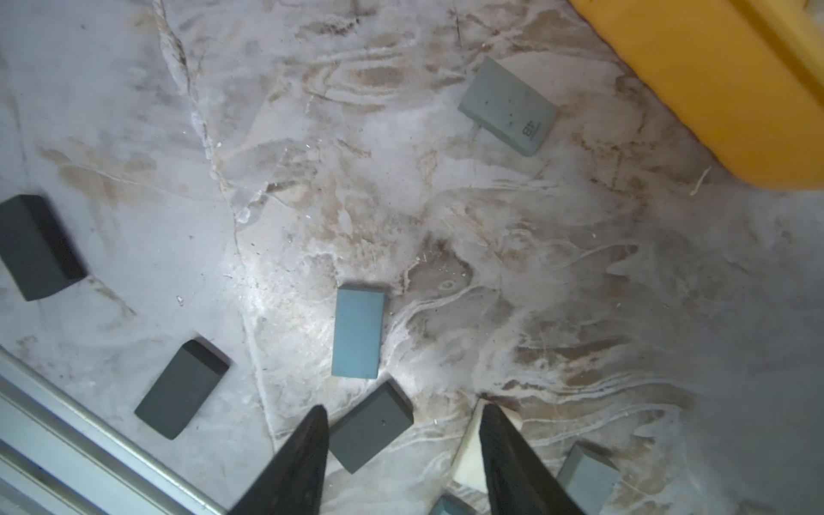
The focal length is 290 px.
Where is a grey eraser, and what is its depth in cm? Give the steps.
Position in the image: (508, 106)
Endpoints: (471, 81), (547, 135)
Size in pixels = √((547 - 471)² + (135 - 81)²) = 93 px
Physical size ≈ 4.5 cm
Depth = focal length × physical size / size in pixels = 290 × 4.5 / 93 = 14.0 cm
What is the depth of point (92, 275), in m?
0.154
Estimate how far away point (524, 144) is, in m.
0.145
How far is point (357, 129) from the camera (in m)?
0.151
